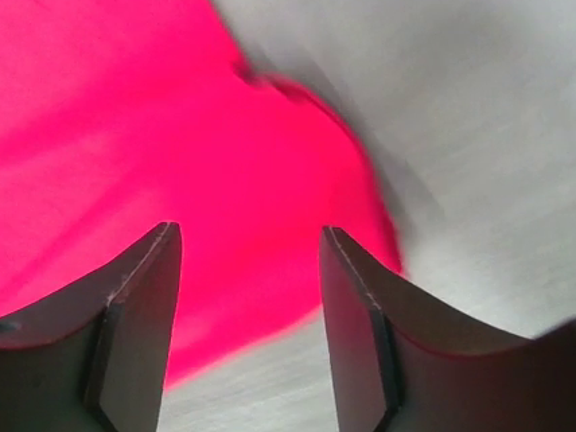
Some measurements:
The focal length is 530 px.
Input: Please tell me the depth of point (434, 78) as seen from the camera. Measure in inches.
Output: Its depth is about 7.8 inches.
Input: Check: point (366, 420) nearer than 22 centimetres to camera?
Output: Yes.
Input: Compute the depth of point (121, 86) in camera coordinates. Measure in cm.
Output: 25.7 centimetres, roughly.
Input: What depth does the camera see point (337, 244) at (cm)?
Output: Somewhere near 12.6 centimetres.
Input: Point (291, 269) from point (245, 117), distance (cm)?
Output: Around 7.3 centimetres.
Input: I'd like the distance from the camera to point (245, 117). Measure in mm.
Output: 234 millimetres or so.
